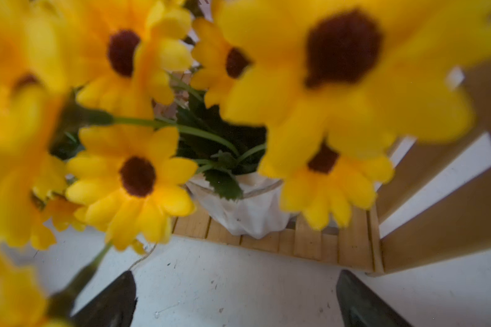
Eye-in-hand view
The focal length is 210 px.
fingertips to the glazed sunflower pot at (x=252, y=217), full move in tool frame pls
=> right 0.8 cm; up 0.5 cm; forward 3.6 cm
